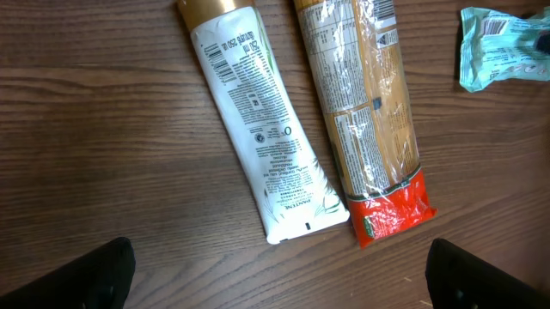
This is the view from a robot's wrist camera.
Along the gripper's own axes, the teal packet is offset from the fingertips by nine inches right, two inches up and nine inches forward.
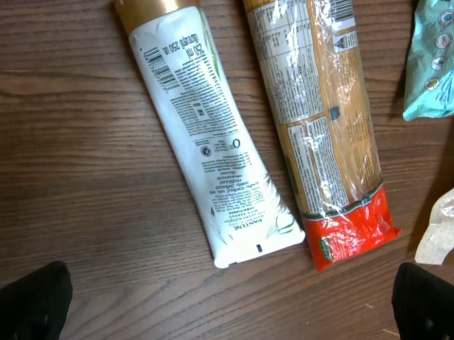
Along the gripper's own axes, the teal packet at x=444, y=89 is offset from the fingertips by eight inches right, one inch up and eight inches forward.
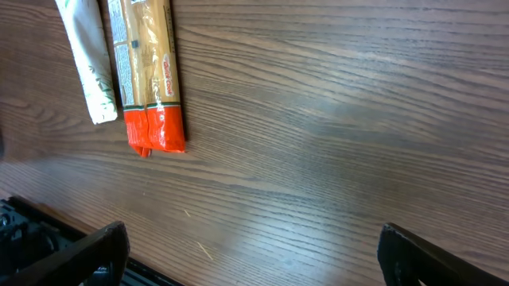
Along the gripper's own axes, the white tube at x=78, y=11 is offset from the fingertips by nine inches left, three inches up and eleven inches forward.
